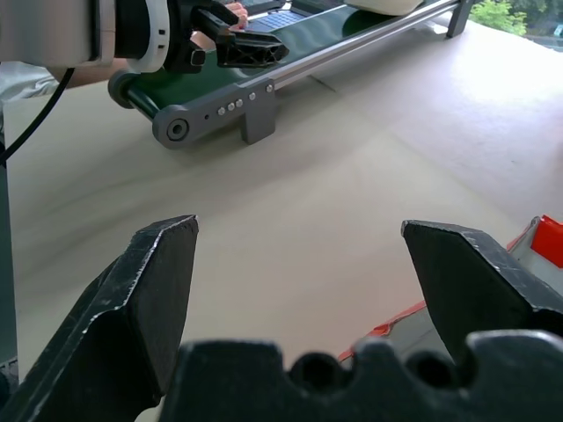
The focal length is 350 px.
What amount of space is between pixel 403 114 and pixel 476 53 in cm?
22.2

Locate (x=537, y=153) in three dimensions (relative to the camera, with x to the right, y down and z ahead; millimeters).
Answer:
(257, -56, 341)

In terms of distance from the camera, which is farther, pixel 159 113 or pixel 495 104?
pixel 495 104

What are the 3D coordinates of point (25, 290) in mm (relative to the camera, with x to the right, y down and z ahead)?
(-174, 55, 237)

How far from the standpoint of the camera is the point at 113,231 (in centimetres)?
27.8

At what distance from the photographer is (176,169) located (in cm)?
33.1

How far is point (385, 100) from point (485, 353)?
16.15 inches

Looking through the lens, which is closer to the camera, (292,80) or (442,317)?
(442,317)

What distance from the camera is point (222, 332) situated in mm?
212

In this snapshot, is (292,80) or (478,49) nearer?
(292,80)

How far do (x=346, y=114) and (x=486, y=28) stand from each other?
36.6 centimetres

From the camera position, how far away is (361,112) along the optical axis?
40.0 centimetres

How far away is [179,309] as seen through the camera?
0.082 metres

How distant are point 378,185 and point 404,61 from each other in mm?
272

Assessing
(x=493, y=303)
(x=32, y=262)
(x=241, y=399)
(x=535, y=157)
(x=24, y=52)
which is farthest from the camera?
(x=535, y=157)

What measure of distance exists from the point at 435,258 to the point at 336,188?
0.752 feet

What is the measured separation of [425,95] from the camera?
42.4cm

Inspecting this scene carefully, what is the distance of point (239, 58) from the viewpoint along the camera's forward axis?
0.265 m

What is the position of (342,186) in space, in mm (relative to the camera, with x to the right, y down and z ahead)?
(58, -21, 313)

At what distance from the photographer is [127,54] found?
9.01 inches

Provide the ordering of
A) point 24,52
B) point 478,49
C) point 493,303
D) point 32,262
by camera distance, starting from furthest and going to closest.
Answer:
point 478,49
point 32,262
point 24,52
point 493,303

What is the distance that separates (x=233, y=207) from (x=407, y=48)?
399 mm

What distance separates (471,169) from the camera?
0.326 metres
